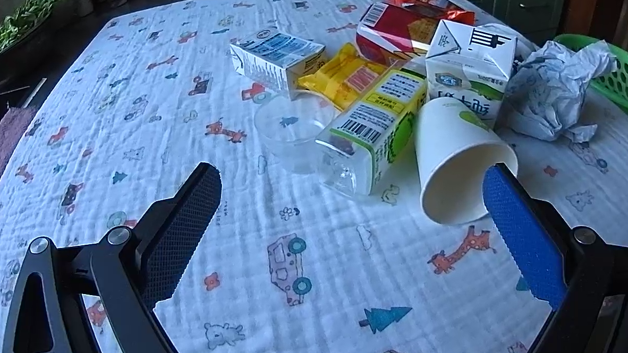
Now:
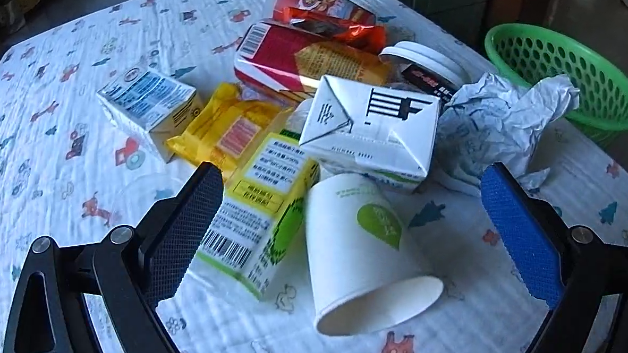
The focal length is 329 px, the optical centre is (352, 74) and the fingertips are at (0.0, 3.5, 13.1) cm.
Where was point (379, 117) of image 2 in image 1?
[478, 45]
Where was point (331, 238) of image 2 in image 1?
[441, 127]
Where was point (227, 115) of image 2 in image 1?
[352, 64]
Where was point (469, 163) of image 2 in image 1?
[536, 106]
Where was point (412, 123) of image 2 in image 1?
[499, 50]
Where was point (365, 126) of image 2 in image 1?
[469, 51]
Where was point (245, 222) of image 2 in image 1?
[376, 116]
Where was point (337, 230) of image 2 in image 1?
[444, 123]
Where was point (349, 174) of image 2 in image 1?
[451, 97]
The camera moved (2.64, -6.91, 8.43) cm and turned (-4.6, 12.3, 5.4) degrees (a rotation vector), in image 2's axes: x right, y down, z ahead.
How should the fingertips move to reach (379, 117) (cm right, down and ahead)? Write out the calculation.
In image 1: (478, 45)
Lens distortion: small
Corrected for the turn = (478, 45) rotated by (4.6, -12.3, -5.4) degrees = (399, 12)
Disparity in y = 12 - 117 = -105 px
Pixels from centre = 12 - 74 = -62 px
Depth = (focal length * move down - pixels from centre * move ahead) / disparity = (329 * (-6.91) - (-62) * 8.43) / (-105) = (-2273.39 - (-522.66)) / (-105) = -1750.73 / (-105) = 16.7 cm
Right of the camera = (x - centre x) * depth / focal length = (379 - 352) * 16.7 / 329 = 1.4 cm
Down from the camera = (y - centre y) * depth / focal length = (117 - 74) * 16.7 / 329 = 2.2 cm
From the fingertips = (right, down, depth) - fingertips = (1.4, 2.2, 16.7) - (0.0, 3.5, 13.1) = (1.4, -1.3, 3.6) cm
Between the fingers? no
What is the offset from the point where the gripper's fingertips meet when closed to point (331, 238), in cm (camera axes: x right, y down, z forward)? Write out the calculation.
In image 1: (441, 127)
Lens distortion: too large to triangulate
Depth by eye ≈ 15.2 cm
Right of the camera ≈ -1.1 cm
Down from the camera ≈ 8.4 cm
From the fingertips = (right, down, depth) - fingertips = (-1.1, 8.4, 15.2) - (0.0, 3.5, 13.1) = (-1.1, 4.9, 2.1) cm
Between the fingers? no
